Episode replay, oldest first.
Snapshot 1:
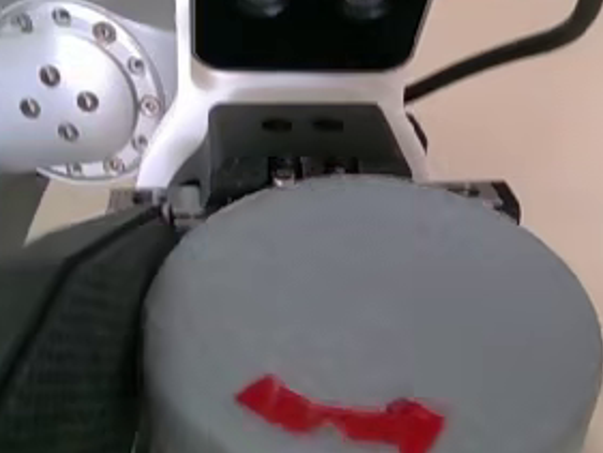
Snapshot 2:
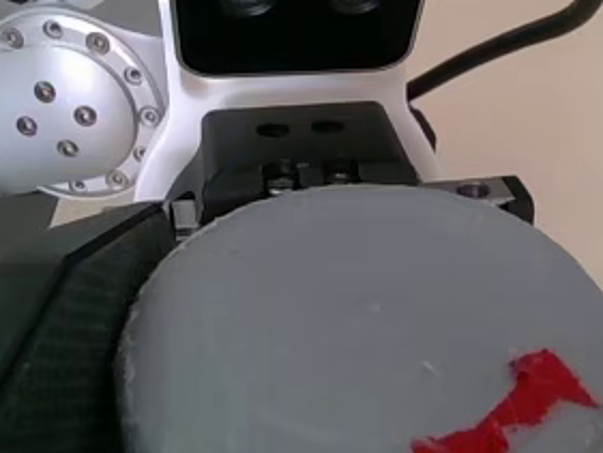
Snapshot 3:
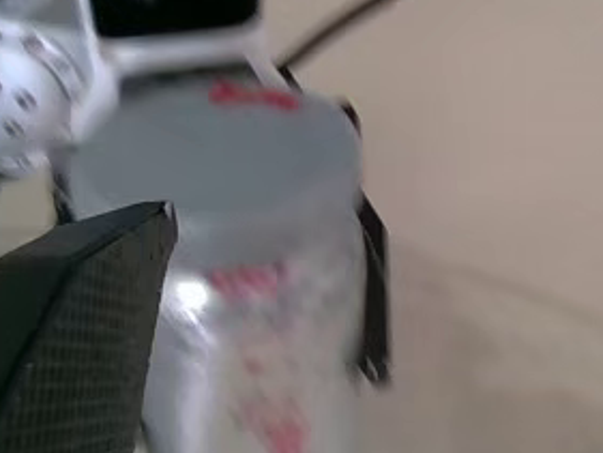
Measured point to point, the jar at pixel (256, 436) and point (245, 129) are 55 mm apart.
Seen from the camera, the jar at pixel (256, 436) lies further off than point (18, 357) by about 91 mm.
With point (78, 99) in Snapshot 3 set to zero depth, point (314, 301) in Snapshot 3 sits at -137 mm.
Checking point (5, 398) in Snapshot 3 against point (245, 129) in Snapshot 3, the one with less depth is point (5, 398) in Snapshot 3.
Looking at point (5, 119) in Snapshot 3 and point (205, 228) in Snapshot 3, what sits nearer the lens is point (205, 228) in Snapshot 3.
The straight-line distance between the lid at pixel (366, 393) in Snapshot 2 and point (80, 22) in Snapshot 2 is 176 mm.
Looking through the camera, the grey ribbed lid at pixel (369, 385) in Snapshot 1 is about 77 mm away.
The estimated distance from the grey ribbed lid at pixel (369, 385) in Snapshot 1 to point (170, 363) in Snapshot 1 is 19 mm.
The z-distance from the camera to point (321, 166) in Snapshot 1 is 149 mm.
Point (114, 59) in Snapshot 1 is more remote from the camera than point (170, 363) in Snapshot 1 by 144 mm.
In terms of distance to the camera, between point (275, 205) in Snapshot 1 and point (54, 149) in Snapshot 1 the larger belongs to point (54, 149) in Snapshot 1.
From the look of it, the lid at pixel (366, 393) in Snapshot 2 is 72 mm from the camera.
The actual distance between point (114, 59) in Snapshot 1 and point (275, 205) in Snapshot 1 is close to 142 mm.
